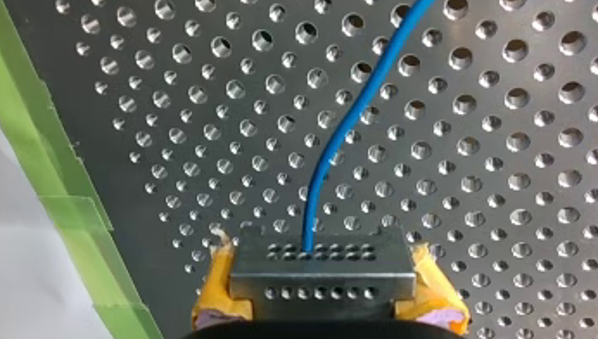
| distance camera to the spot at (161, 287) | 0.341 metres |
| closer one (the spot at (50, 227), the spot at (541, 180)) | the spot at (541, 180) |
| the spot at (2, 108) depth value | 0.289 metres |
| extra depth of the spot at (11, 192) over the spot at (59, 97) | 0.055 metres |
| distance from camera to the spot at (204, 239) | 0.306 metres |
